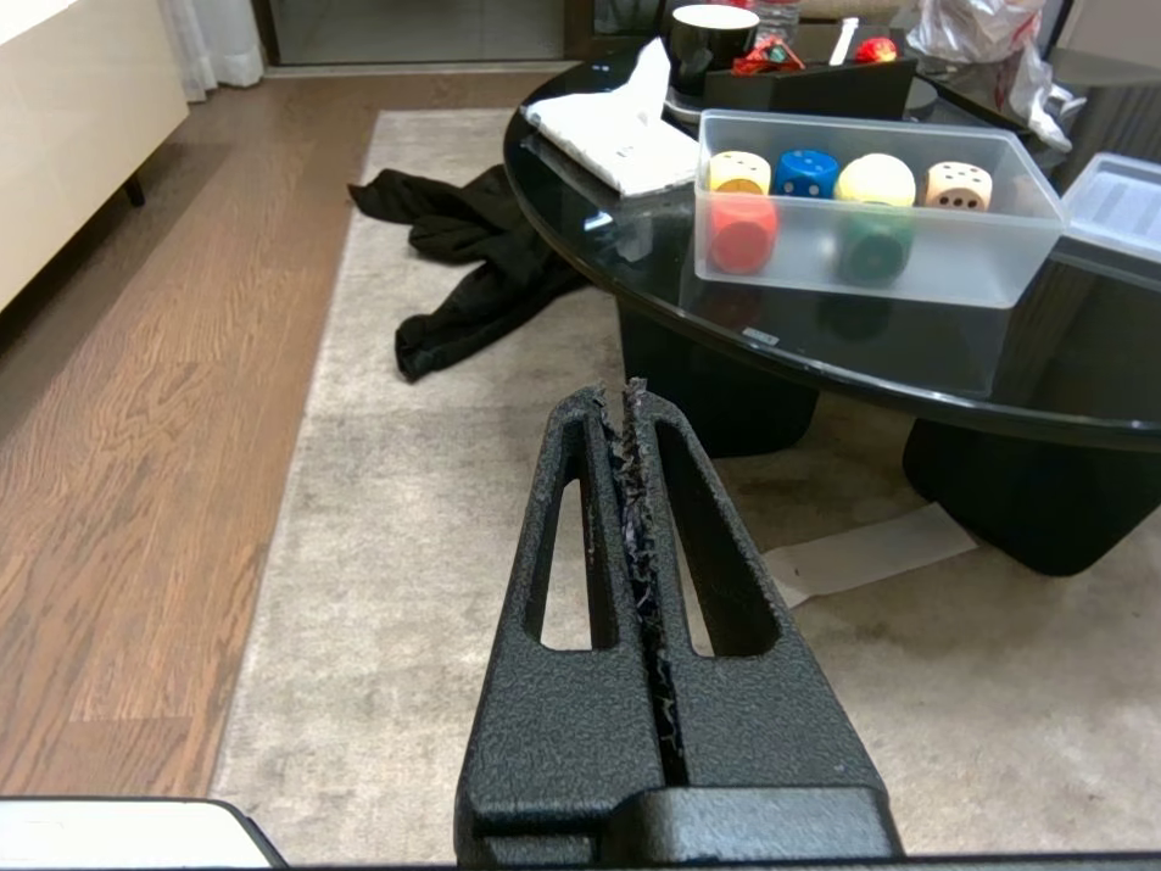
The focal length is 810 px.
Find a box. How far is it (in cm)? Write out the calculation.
Pixel: (960, 253)
Edges: (696, 194), (1065, 224)
Apparent size = √((1065 - 696)² + (224 - 194)²) = 370 px
Actual size ≈ 24.7 cm
Distance = focal length · actual size / apparent size = 810 · 24.7 / 370 = 54.1 cm
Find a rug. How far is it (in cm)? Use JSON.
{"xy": [1058, 735], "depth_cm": 77.8}
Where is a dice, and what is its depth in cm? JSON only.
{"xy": [955, 180], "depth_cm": 64.3}
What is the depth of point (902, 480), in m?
1.036
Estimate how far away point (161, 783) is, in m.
0.718
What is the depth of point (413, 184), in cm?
156.0
